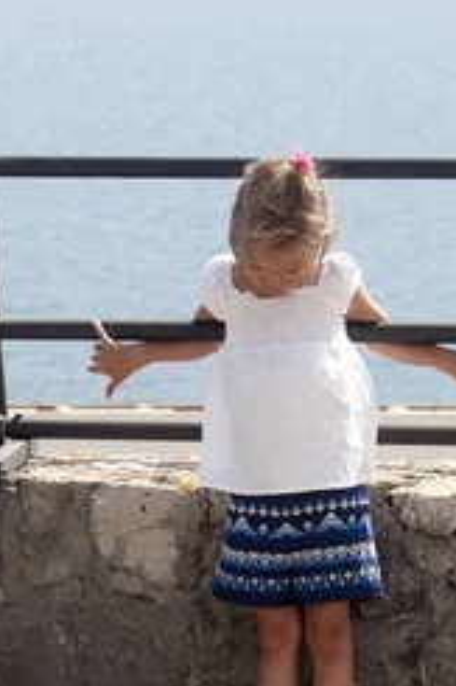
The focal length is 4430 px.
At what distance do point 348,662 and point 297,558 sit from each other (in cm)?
25

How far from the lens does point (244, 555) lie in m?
7.33

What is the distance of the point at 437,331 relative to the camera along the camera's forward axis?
7.44m

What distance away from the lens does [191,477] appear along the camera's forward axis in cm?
777

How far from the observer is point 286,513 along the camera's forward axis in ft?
24.0

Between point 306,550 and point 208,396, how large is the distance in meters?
0.30

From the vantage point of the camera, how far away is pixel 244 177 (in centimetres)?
722

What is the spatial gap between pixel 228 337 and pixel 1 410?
644 millimetres

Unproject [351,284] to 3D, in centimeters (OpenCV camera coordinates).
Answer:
(20, -10, 731)

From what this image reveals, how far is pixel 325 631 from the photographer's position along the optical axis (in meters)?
7.41

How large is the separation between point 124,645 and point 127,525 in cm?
22

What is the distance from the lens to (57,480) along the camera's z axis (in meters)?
7.71

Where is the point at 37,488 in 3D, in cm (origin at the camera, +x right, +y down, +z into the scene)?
(-33, 25, 771)

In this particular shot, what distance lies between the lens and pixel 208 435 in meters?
7.37

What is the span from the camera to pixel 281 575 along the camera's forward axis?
287 inches

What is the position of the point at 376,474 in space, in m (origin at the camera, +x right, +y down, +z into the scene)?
(0.26, 0.23, 7.86)

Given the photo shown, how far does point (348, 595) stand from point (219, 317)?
0.53m

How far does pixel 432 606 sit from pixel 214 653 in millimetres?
396
